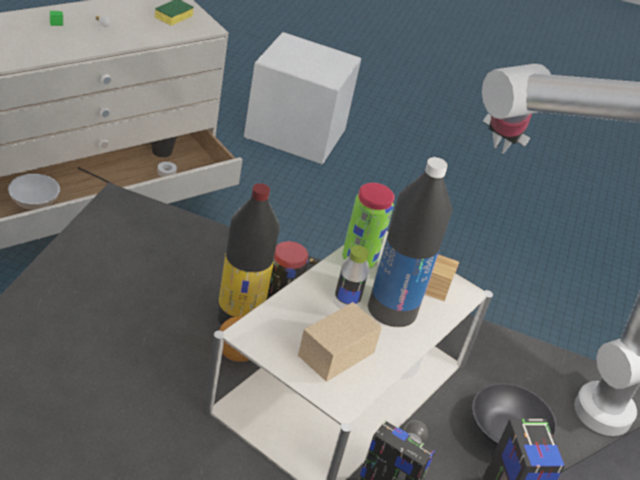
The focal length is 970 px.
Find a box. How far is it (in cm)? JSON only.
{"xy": [339, 341], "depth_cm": 150.1}
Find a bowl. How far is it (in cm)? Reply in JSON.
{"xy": [507, 406], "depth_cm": 179.4}
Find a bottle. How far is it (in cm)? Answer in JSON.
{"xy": [248, 256], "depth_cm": 171.1}
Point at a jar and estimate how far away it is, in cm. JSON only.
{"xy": [369, 221], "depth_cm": 166.1}
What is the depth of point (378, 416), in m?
1.726
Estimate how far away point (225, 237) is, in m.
2.038
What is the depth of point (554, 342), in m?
2.926
